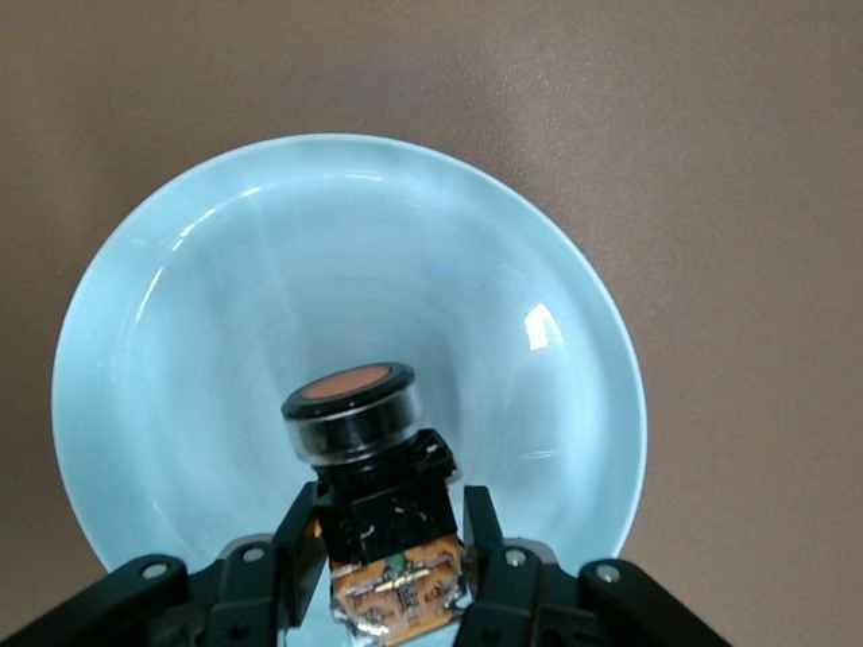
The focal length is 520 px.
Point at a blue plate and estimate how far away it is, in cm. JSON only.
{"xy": [202, 310], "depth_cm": 16.6}
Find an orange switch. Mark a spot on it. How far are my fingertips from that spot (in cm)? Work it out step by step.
Where the fingertips would meet: at (400, 515), depth ≈ 16.4 cm
Orange switch: at (367, 445), depth ≈ 12.5 cm
Forward = object depth - fingertip depth = 12.5 - 16.4 = -3.9 cm
Right of the fingertips ≈ -0.5 cm
Down from the fingertips ≈ -3.1 cm
Total distance = √(forward² + right² + down²) = √((-3.9)² + (-0.5)² + (-3.1)²) = 5.0 cm
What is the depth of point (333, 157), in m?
0.148
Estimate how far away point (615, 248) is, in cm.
16.1
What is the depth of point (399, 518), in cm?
12.9
